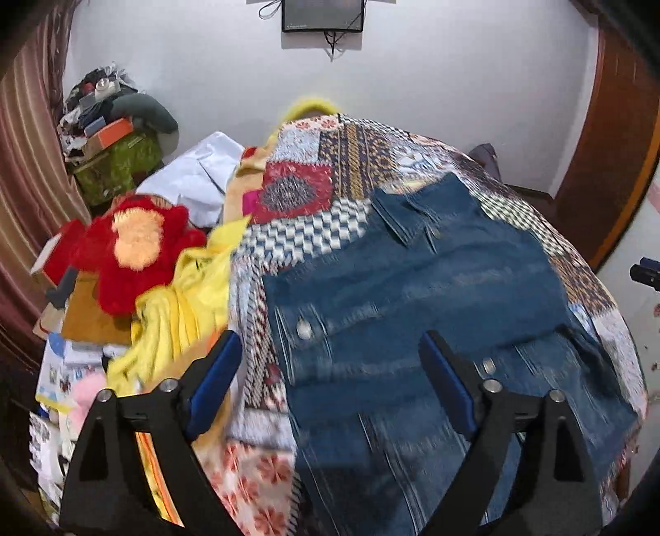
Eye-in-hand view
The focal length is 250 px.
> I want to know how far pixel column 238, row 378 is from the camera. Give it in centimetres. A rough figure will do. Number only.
27
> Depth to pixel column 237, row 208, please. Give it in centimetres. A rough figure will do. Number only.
49
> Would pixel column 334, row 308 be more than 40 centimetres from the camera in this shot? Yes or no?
no
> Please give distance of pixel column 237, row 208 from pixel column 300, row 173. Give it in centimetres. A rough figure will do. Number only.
16
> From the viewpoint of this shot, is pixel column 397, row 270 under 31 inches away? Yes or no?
yes
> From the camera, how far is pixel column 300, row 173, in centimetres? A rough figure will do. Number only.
54
